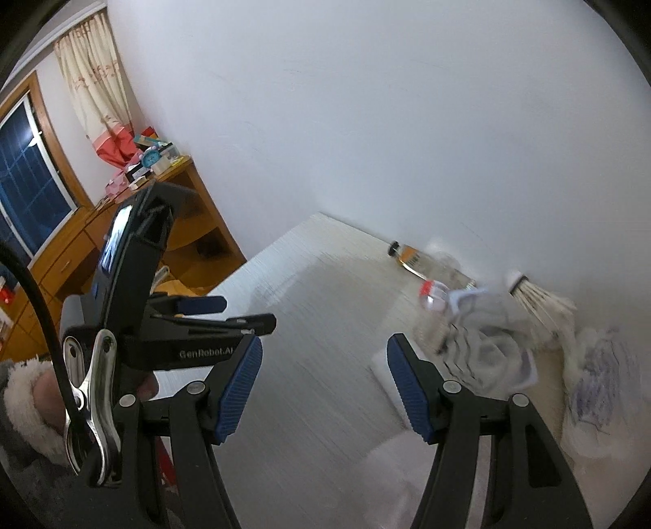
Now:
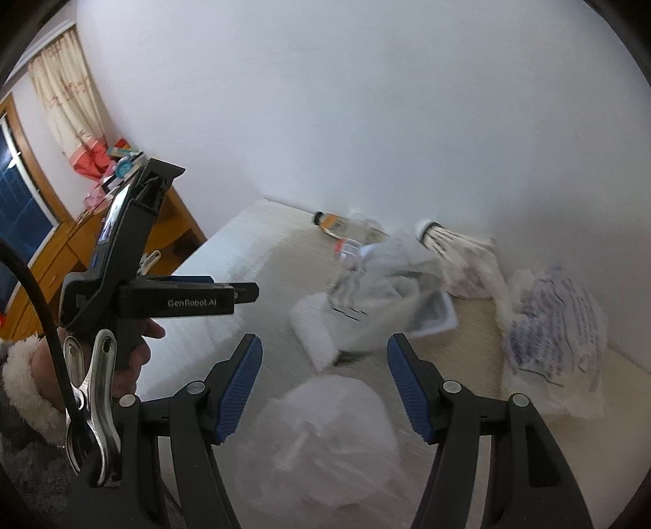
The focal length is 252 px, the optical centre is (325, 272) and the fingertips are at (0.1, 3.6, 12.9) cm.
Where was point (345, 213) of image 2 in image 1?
[424, 247]
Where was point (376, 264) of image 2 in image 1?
[475, 319]
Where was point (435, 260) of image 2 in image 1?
[528, 319]
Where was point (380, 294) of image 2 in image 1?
[490, 357]
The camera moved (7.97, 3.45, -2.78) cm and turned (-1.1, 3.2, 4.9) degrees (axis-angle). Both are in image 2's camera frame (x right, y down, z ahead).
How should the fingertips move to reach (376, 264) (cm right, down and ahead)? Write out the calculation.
Match in image 1: (475, 319)
Lens distortion: too large to triangulate
Depth by eye ≈ 21.0 cm
Right of the camera = (x − centre x) × depth ÷ focal length = (376 − 325) × 21.0 ÷ 252 = 4.2 cm
Down from the camera = (y − centre y) × depth ÷ focal length = (264 − 272) × 21.0 ÷ 252 = -0.7 cm
From the fingertips = (right, down, depth) − fingertips = (4.2, -0.7, 21.0) − (0.1, 3.6, 12.9) = (4.1, -4.3, 8.1) cm
Is that point where the fingertips would close? no
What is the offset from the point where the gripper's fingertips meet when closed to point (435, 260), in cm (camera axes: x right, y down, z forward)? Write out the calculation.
Match in image 1: (528, 319)
Lens distortion: too large to triangulate
Depth by eye ≈ 20.2 cm
Right of the camera ≈ 9.4 cm
Down from the camera ≈ -1.1 cm
From the fingertips = (right, down, depth) − fingertips = (9.4, -1.1, 20.2) − (0.1, 3.6, 12.9) = (9.3, -4.7, 7.3) cm
Is that point where the fingertips would close? no
